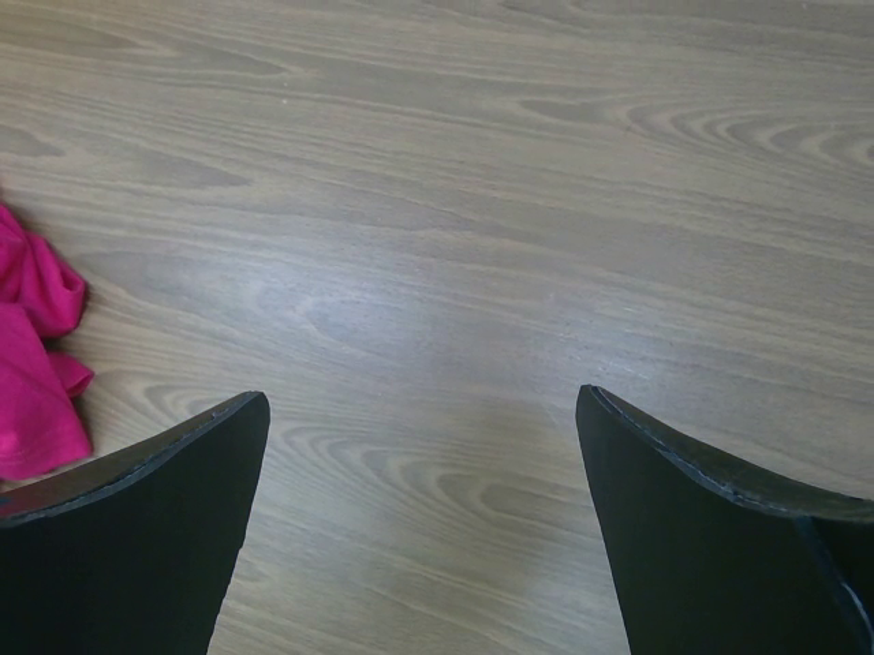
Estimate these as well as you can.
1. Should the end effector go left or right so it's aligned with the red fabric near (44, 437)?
left
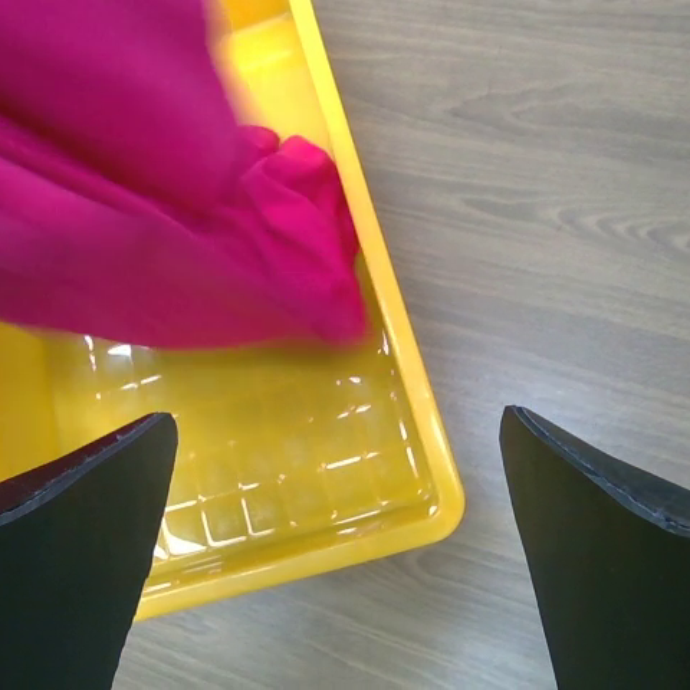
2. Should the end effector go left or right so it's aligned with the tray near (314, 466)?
left
